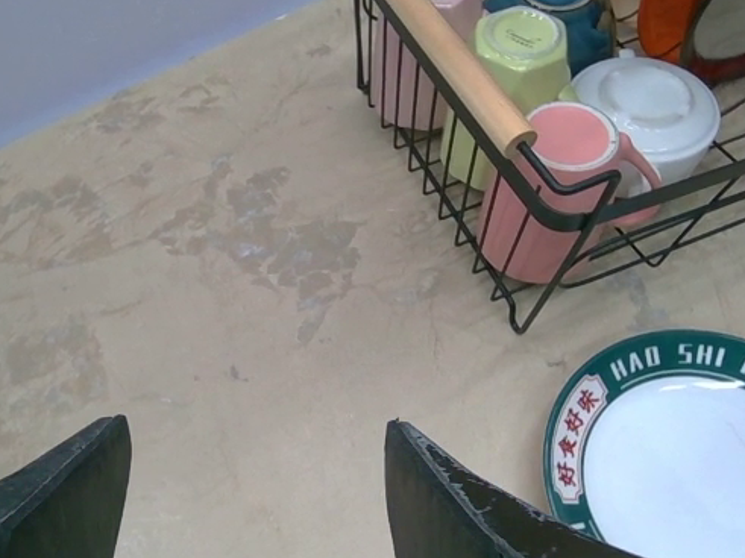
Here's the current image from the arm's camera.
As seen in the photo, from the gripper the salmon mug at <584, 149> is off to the right.
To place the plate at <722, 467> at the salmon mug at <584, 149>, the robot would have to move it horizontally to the left in the image.
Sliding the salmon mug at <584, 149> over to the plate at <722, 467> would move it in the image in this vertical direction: down.
